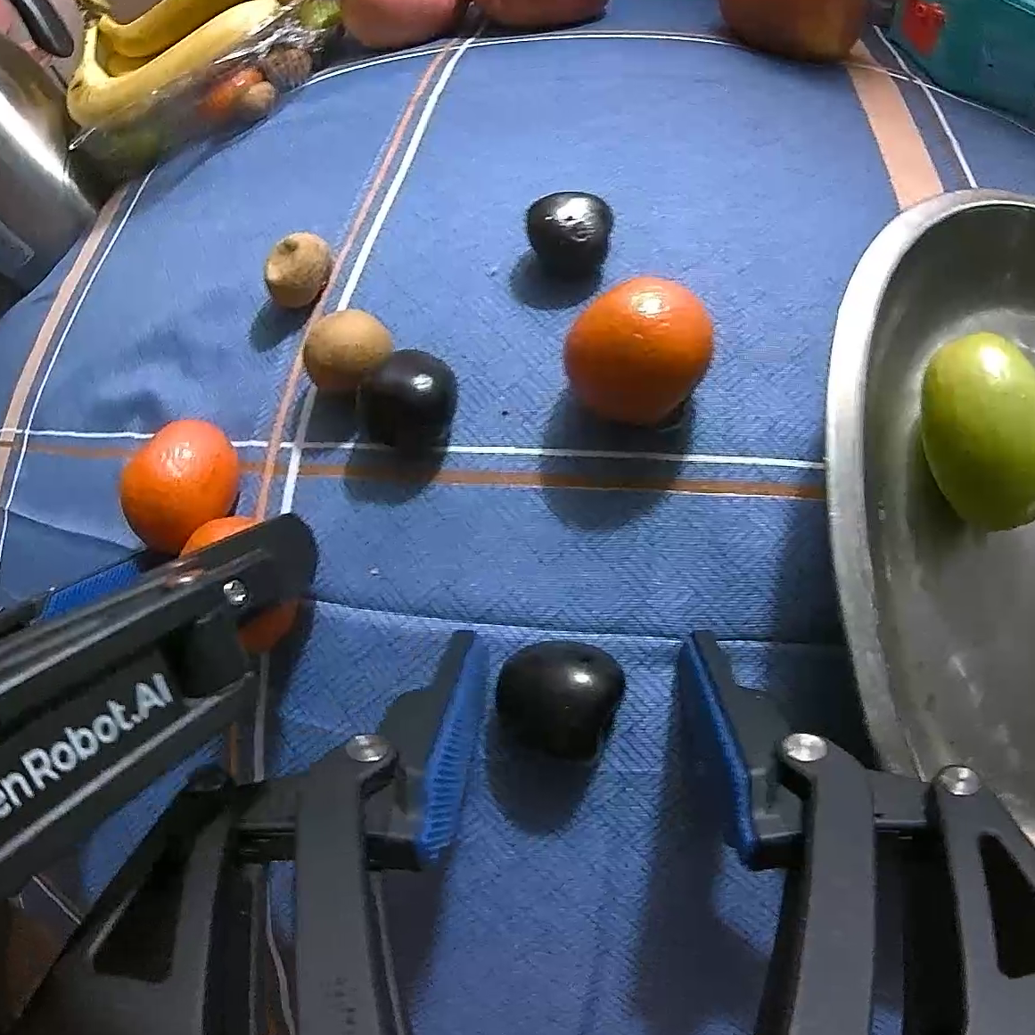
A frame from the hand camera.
* **estimated width of the dark fruit at x=558, y=691 (cm):** 2.6
* **the orange at x=642, y=344 grip opening (cm):** 3.7
